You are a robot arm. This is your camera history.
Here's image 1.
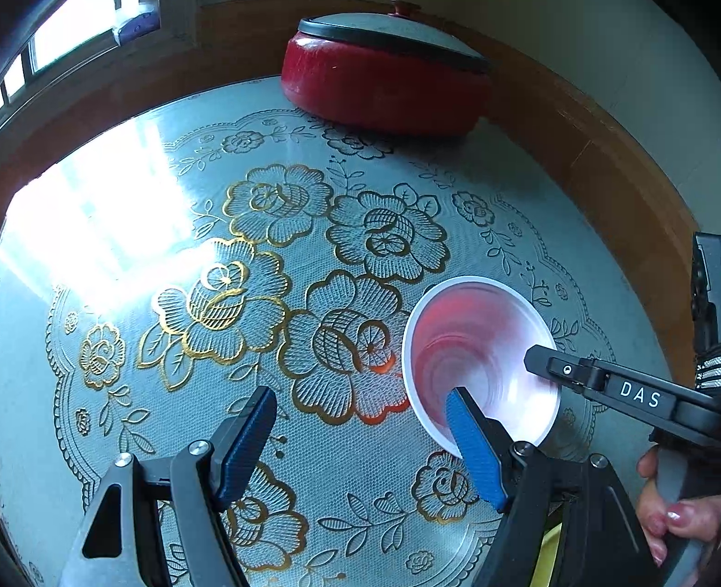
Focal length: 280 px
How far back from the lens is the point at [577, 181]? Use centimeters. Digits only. 81.8
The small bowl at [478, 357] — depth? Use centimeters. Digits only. 20.1
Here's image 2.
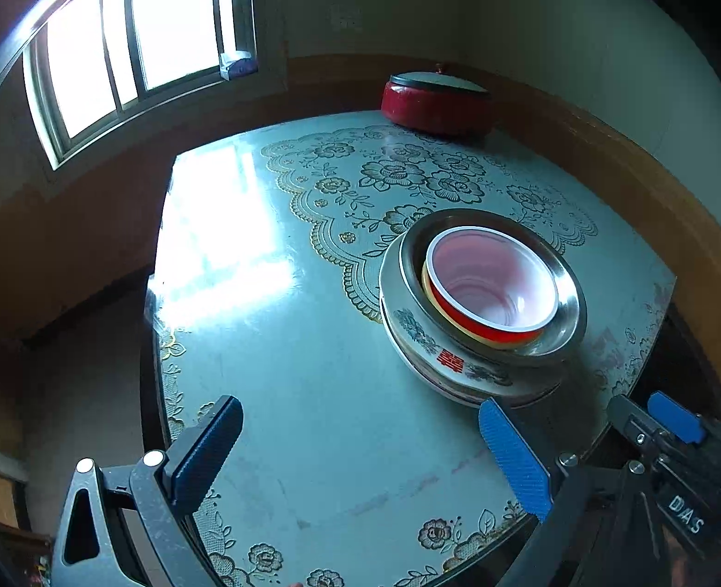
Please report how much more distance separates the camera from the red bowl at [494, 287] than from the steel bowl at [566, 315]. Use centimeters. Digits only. 5.2
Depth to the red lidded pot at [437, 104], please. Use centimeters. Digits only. 57.6
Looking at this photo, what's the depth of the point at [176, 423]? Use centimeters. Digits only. 20.1
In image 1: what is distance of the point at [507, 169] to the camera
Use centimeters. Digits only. 38.1
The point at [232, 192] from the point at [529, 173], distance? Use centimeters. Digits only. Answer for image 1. 45.9
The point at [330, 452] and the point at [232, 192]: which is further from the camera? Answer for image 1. point at [232, 192]
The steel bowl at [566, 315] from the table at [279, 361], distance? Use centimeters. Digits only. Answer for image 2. 25.9
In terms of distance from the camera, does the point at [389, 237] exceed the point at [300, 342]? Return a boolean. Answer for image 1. true
